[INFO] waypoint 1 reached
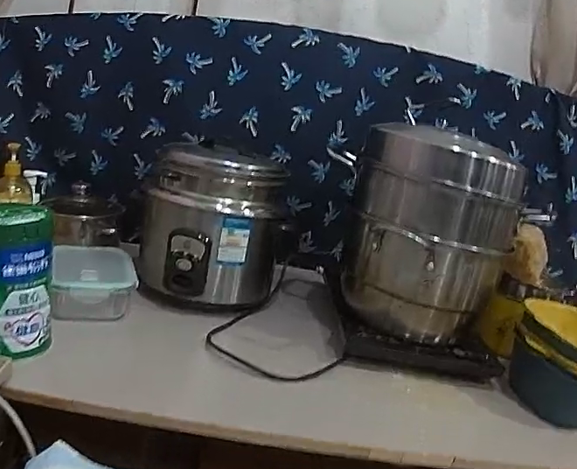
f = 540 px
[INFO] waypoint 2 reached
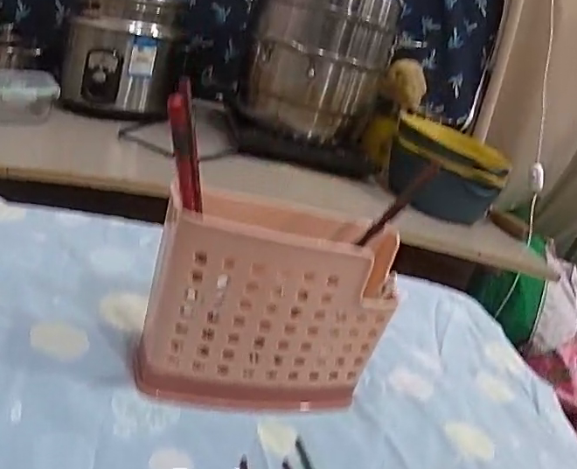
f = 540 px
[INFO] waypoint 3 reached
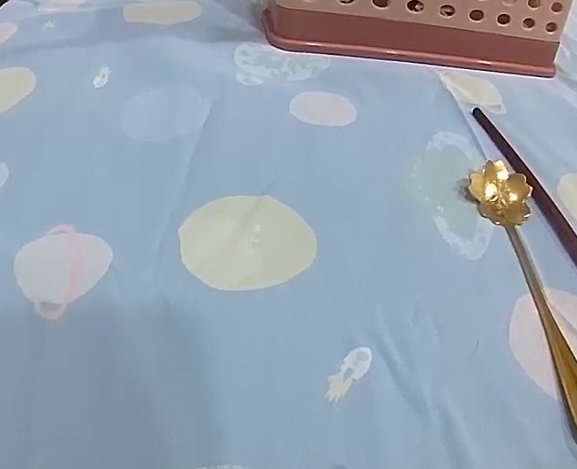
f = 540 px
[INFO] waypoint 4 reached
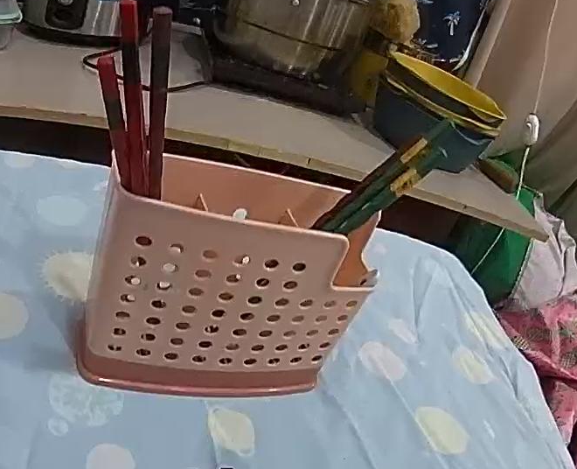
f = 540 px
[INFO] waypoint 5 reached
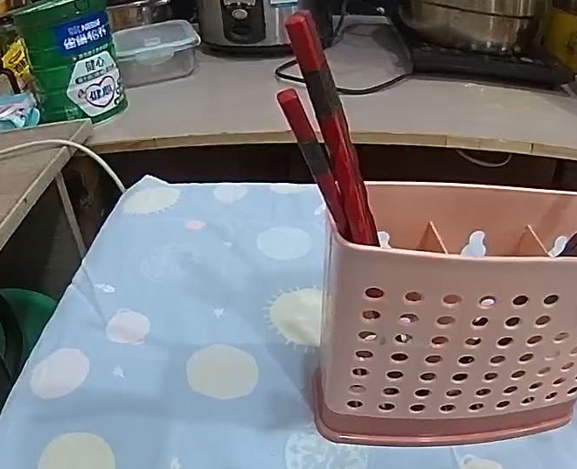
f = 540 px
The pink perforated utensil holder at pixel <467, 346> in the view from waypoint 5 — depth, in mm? 267
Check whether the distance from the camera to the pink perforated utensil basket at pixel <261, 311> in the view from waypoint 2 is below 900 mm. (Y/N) Y
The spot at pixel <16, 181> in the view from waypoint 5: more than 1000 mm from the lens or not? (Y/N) N
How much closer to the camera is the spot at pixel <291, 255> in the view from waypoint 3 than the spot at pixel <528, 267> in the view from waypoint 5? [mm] 56
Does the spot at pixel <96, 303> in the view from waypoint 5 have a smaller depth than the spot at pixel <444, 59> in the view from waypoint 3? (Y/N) N
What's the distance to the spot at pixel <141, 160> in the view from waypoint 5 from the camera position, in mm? 684
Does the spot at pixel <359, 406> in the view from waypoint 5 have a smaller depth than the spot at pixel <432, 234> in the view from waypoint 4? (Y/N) Y
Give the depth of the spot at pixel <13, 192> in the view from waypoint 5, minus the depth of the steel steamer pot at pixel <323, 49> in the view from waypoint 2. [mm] -397
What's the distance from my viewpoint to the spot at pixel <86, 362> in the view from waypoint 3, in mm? 146
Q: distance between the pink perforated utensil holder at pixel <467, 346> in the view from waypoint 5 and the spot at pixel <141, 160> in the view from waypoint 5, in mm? 527
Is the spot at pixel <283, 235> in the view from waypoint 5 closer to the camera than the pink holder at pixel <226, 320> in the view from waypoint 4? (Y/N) N
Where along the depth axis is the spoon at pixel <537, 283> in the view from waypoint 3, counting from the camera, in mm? 180
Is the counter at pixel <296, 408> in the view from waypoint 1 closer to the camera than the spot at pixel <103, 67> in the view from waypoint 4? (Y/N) N
